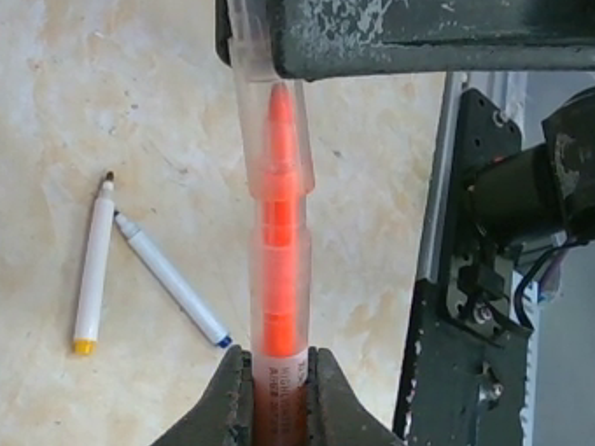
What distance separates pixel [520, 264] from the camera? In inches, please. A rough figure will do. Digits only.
21
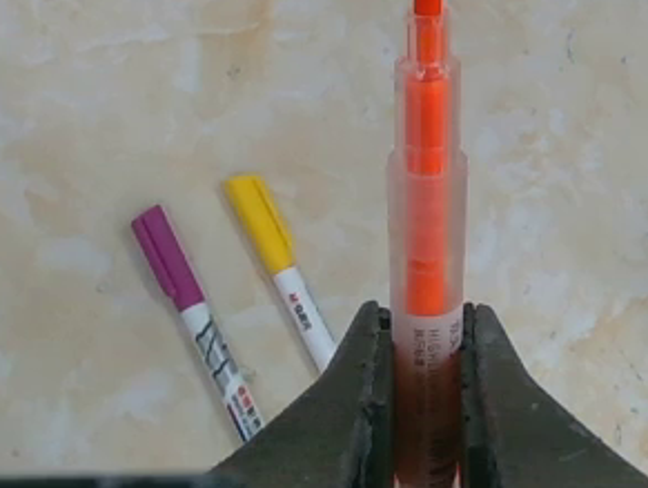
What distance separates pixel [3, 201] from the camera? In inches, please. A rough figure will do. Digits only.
13
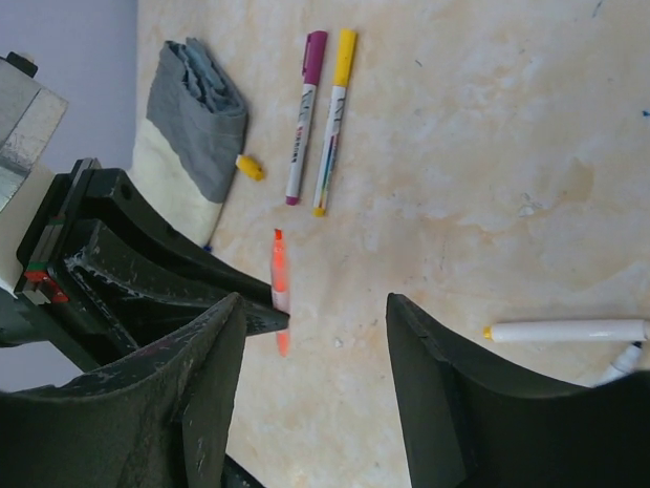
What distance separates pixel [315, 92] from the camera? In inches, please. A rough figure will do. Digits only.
13
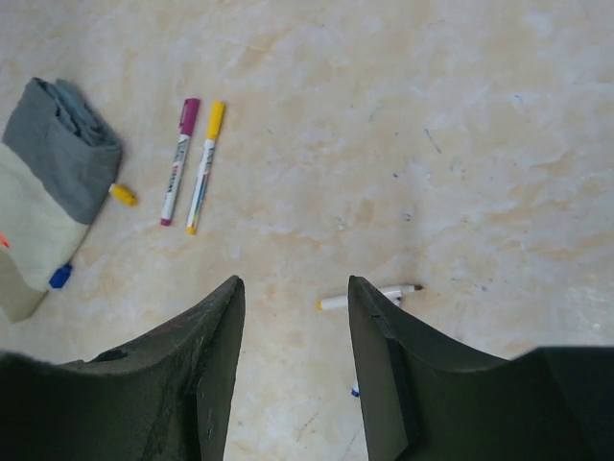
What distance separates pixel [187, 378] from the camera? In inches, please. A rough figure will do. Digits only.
3
